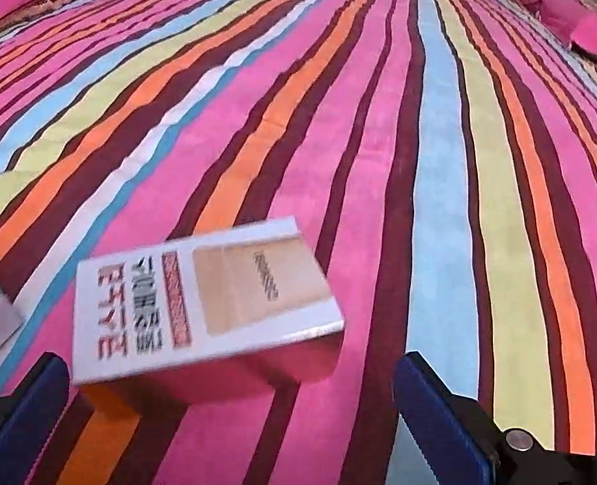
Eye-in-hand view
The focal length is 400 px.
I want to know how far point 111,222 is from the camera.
17 cm
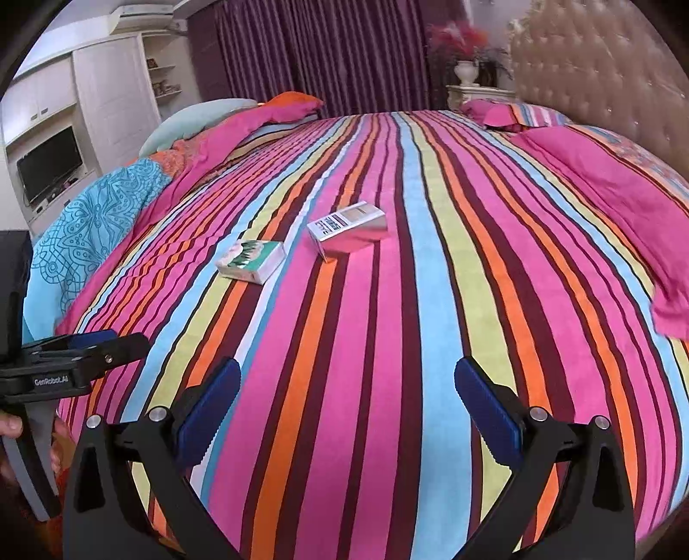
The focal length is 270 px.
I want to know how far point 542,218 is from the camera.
28 cm
